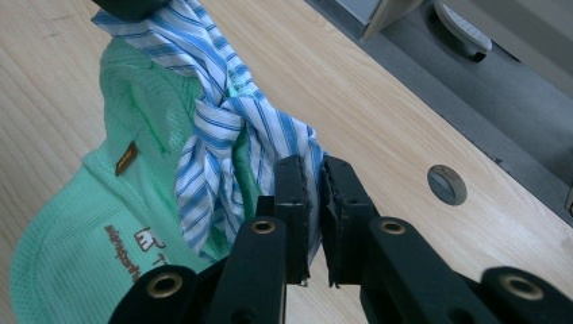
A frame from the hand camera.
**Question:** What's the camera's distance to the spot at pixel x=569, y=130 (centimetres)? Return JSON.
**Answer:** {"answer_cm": 139.3}

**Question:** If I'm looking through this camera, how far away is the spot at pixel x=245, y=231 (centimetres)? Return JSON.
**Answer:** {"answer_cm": 6.6}

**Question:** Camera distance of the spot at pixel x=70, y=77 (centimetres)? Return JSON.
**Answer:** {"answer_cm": 27.2}

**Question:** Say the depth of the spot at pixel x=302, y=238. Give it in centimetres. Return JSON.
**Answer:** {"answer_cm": 7.4}

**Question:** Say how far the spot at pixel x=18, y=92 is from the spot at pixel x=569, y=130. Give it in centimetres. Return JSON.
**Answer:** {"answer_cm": 195.3}

